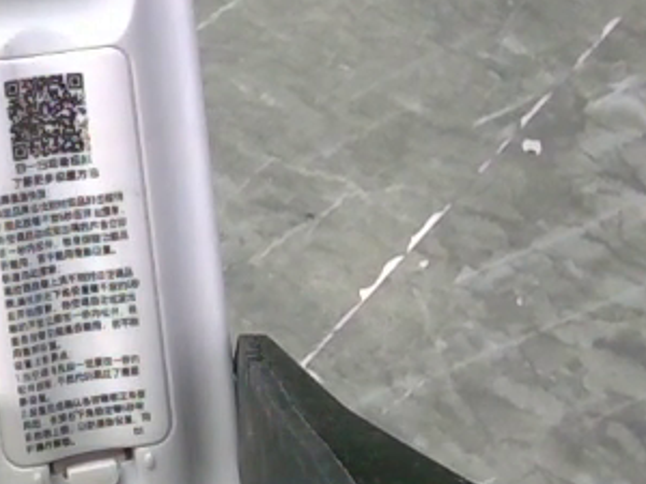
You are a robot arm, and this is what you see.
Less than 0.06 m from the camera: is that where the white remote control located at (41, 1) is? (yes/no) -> No.
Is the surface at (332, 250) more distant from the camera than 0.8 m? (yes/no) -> No.
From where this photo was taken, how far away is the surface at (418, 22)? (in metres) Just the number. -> 0.402
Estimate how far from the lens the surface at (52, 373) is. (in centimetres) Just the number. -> 12.4
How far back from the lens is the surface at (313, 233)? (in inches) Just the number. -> 15.1
